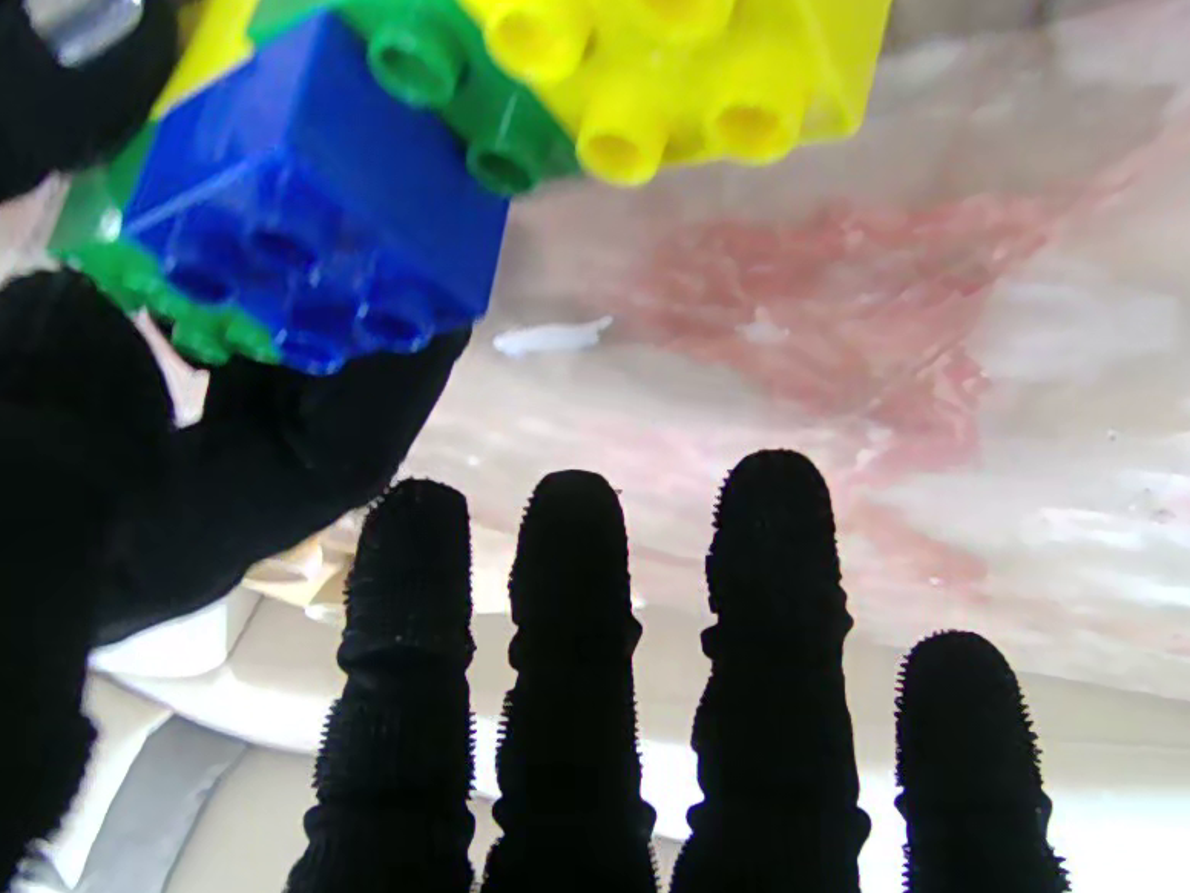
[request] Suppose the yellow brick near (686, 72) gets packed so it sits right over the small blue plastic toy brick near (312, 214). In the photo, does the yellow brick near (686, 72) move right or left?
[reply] left
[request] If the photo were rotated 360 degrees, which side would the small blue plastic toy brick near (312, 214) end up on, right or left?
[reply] left
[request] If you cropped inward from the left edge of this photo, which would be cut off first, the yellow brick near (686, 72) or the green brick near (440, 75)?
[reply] the green brick
